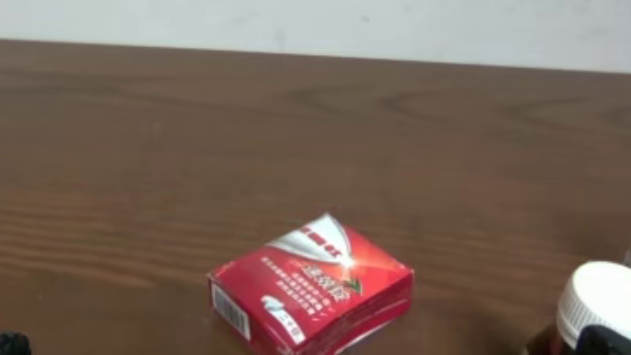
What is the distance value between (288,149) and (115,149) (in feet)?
0.461

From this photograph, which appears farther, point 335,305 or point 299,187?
point 299,187

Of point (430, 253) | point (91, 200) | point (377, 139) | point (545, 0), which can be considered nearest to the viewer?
point (430, 253)

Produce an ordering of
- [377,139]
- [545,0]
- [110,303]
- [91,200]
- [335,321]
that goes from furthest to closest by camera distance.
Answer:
[545,0] → [377,139] → [91,200] → [110,303] → [335,321]

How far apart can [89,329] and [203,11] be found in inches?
16.17

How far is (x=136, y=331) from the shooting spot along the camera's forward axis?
302mm

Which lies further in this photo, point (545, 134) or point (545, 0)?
point (545, 0)

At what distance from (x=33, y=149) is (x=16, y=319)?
18.3 centimetres

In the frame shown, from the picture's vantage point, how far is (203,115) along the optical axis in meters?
0.502

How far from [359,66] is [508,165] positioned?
21.5cm

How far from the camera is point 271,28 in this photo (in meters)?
0.619

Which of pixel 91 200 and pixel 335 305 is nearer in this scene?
pixel 335 305

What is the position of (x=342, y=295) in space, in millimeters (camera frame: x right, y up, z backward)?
(13, -58, -283)

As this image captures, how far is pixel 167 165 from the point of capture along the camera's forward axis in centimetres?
43.4

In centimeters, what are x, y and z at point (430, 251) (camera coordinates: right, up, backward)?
(7.4, -4.8, -36.7)

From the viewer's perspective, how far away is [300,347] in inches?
10.28

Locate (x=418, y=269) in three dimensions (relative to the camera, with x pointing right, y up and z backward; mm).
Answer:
(64, -57, -354)

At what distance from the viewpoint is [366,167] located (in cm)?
44.6

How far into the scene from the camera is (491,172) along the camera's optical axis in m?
0.447

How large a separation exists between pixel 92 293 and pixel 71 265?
0.030m

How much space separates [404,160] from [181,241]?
19.1cm

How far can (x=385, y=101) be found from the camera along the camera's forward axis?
1.768 ft

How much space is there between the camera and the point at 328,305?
0.277 meters
